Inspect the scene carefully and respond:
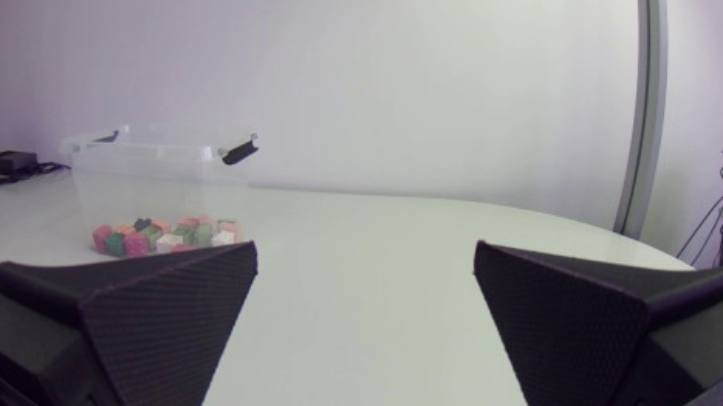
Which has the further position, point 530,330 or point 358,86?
point 358,86

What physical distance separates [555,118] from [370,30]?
48.9 cm

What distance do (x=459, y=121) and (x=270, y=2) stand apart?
0.513 m

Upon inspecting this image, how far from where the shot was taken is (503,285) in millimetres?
86

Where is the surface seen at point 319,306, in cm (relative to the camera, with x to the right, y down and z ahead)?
(-4.9, 12.2, 40.2)

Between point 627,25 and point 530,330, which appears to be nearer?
point 530,330

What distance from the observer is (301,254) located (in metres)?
0.517

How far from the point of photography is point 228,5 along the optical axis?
2.249 ft

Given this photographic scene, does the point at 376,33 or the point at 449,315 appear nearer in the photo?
the point at 449,315

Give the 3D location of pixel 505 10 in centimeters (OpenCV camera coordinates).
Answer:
(33.2, -43.4, 67.0)

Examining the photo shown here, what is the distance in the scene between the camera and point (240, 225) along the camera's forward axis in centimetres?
55.0

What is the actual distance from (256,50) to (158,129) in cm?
31.8

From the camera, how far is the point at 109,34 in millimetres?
704

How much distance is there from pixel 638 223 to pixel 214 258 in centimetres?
77.4

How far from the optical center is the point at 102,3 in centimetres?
67.3

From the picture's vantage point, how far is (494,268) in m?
0.092

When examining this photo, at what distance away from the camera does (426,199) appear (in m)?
0.786

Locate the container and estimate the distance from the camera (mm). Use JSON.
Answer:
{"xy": [152, 182], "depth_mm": 378}
